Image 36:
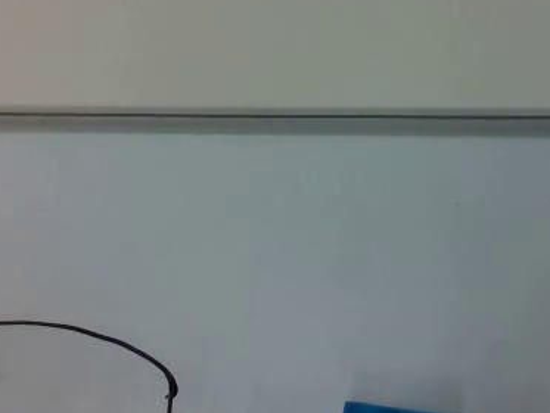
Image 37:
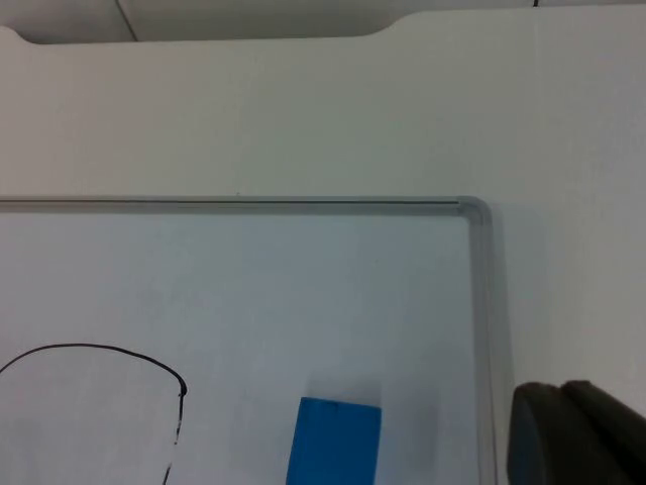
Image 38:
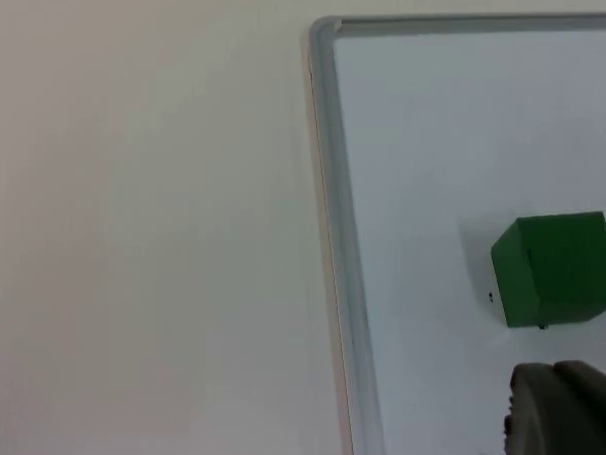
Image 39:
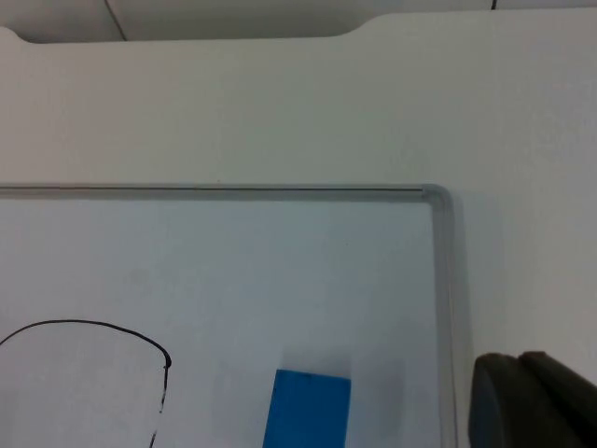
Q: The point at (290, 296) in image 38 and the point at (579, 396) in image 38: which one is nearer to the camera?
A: point at (579, 396) in image 38
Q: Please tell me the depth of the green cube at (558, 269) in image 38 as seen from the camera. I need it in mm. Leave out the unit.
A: 325
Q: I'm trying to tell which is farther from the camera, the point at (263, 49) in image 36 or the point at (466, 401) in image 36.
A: point at (263, 49) in image 36
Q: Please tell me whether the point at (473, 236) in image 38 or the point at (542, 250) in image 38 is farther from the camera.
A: point at (473, 236) in image 38
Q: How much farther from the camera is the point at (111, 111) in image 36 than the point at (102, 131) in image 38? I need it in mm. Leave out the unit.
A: 109
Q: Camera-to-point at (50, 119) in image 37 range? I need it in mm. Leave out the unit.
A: 576
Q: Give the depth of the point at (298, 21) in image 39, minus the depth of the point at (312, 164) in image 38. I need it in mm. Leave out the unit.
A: 192
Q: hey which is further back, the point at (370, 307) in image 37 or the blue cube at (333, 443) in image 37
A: point at (370, 307) in image 37
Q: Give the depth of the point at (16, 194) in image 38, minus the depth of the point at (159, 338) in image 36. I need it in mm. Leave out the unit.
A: -62
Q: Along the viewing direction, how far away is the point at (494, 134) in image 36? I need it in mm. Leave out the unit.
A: 467
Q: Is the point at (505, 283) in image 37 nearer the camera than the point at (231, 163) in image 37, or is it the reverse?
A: point at (505, 283) in image 37
